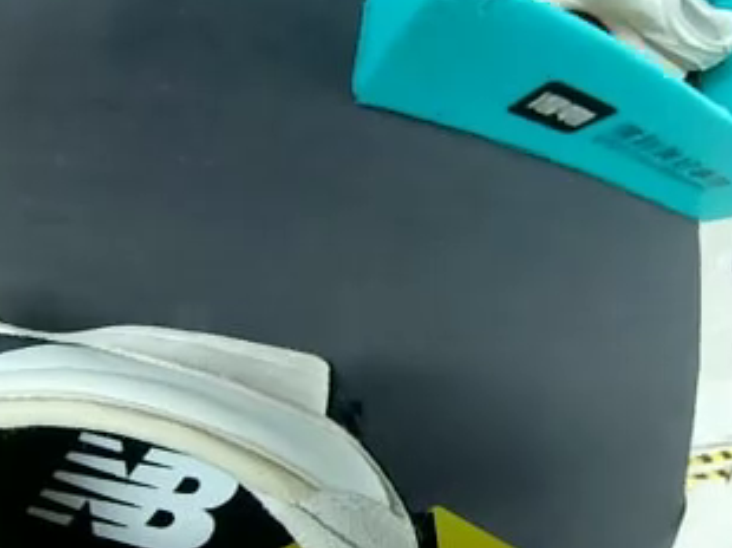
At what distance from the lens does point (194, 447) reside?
7.8 cm

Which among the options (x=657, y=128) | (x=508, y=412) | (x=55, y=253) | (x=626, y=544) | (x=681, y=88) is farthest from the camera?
(x=626, y=544)

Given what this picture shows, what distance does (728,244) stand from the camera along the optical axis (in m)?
1.614

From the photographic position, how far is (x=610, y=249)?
1.323ft

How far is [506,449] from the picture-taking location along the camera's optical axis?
0.349 meters

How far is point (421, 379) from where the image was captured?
334 mm

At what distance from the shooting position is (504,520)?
34.3 cm

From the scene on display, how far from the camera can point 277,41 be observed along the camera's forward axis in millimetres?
330

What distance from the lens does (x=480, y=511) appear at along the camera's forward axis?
1.108ft

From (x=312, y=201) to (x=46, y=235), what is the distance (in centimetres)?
17.7

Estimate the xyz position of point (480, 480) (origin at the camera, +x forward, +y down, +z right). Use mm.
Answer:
(340, 152, 84)

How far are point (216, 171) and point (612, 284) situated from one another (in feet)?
1.092

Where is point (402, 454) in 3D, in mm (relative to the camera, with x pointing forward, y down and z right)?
(324, 123, 24)

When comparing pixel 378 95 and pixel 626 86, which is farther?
pixel 378 95

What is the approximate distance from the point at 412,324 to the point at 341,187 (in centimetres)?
10.4

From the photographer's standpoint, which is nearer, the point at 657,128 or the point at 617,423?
the point at 657,128

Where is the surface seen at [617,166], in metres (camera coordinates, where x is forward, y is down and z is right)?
(0.371, -0.094, 0.205)

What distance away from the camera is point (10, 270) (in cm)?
25.9

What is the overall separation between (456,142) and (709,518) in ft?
6.555

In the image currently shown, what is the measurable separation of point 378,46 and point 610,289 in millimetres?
278

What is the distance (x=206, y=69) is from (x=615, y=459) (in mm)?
456

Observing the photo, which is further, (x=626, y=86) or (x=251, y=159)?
(x=251, y=159)

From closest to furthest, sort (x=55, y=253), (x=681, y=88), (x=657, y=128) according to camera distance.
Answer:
(x=681, y=88), (x=55, y=253), (x=657, y=128)
